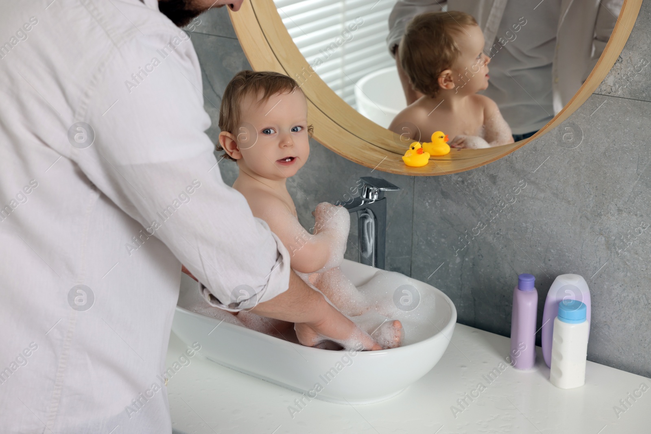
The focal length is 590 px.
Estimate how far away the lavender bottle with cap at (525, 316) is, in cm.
108.2
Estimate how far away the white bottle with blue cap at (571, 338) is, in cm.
101.5
